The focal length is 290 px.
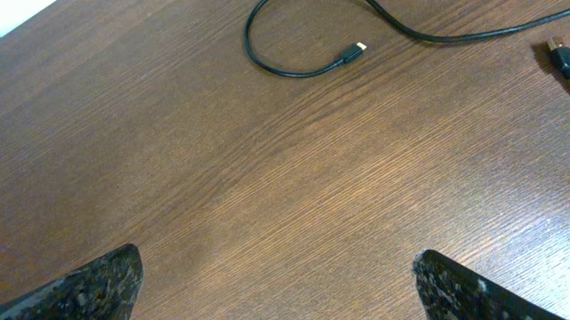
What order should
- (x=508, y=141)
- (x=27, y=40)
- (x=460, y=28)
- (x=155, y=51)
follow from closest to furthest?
(x=508, y=141), (x=460, y=28), (x=155, y=51), (x=27, y=40)

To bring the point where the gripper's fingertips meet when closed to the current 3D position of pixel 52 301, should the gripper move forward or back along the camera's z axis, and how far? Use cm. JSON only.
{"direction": "back", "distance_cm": 3.6}

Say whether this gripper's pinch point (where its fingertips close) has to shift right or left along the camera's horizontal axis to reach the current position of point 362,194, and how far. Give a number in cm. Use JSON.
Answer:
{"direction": "right", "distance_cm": 7.1}

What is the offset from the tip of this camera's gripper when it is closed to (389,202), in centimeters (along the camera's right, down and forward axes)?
(9.3, 0.3, 16.1)

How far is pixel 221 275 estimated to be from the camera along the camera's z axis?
10.58 inches

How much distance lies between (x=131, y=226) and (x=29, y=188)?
0.519 ft

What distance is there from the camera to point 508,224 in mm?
231

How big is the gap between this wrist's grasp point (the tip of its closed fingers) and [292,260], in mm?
173

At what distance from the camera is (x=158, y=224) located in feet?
0.97

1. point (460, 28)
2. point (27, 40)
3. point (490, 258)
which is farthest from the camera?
point (27, 40)

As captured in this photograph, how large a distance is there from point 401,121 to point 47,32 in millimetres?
512

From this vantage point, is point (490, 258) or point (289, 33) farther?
point (289, 33)

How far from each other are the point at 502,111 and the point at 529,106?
2.2 centimetres

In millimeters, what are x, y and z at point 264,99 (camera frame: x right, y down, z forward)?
(-24, -67, 313)

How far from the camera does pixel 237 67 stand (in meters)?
0.33

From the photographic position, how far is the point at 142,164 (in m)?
0.32

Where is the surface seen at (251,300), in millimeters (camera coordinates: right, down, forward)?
(-31, 125, 257)

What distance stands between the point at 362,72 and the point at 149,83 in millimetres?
255

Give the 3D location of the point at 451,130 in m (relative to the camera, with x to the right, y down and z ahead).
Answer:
(0.151, -0.028, 0.262)

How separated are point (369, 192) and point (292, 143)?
0.288 feet

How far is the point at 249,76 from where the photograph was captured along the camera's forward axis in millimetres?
326

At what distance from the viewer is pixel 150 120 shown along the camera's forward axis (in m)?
0.34

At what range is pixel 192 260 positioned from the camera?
0.28m

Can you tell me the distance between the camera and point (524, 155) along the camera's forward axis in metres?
0.24

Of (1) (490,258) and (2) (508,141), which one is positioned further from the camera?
(2) (508,141)

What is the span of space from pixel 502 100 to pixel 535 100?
0.084 ft

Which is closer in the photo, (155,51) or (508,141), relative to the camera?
(508,141)
